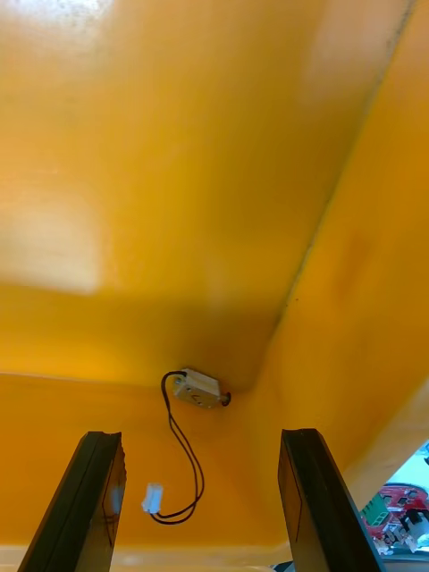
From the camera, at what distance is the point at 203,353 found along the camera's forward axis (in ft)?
0.532

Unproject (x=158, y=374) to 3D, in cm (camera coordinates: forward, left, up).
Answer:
(16.7, 2.3, -4.7)

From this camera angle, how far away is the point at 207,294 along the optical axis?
145mm

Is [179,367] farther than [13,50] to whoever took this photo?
Yes

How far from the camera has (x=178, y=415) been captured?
0.542ft

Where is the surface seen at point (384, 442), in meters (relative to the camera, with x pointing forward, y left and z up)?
(0.093, -0.048, -0.044)

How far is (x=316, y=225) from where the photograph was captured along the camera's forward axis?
0.131 meters

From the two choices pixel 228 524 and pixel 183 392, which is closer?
pixel 228 524

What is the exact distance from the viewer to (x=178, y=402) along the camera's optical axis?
0.170 m

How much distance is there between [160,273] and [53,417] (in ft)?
0.266

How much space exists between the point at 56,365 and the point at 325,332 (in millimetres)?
119

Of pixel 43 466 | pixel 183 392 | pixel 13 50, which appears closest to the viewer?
pixel 13 50

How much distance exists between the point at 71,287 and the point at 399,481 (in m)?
0.254

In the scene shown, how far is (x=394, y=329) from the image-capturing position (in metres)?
0.091

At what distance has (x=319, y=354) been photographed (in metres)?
0.124

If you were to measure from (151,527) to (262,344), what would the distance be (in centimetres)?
8.3

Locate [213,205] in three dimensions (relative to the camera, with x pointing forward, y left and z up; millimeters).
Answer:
(124, -3, 25)

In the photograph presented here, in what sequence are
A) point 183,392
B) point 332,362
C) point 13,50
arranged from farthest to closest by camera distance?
point 183,392, point 332,362, point 13,50

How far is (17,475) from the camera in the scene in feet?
0.431

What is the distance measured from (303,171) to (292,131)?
1.4cm

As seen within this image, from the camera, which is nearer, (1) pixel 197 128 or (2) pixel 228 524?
(1) pixel 197 128

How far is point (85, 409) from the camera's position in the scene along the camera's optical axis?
0.158m
